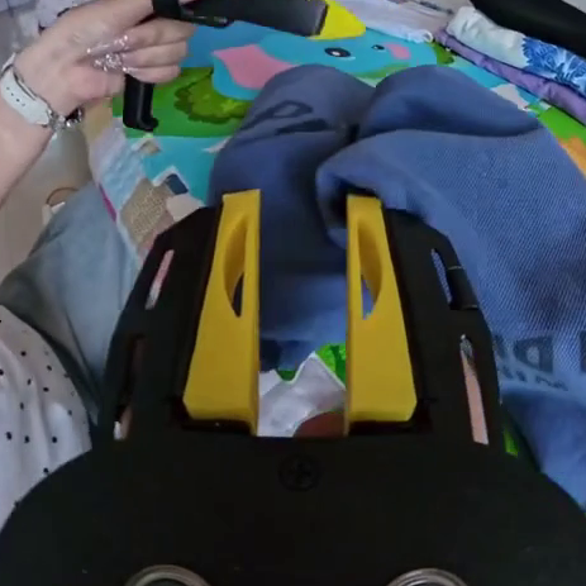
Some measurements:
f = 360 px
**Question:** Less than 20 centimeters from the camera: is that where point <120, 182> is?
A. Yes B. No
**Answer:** B.

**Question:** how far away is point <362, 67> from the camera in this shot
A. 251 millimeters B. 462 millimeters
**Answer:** B.

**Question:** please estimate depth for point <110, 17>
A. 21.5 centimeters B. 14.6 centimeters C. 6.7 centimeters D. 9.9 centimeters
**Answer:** B.

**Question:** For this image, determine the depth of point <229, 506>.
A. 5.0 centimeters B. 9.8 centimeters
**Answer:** A.

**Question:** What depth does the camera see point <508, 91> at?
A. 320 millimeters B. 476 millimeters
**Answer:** B.

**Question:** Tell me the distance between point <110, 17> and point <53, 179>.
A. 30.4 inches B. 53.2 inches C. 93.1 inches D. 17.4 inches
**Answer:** B.

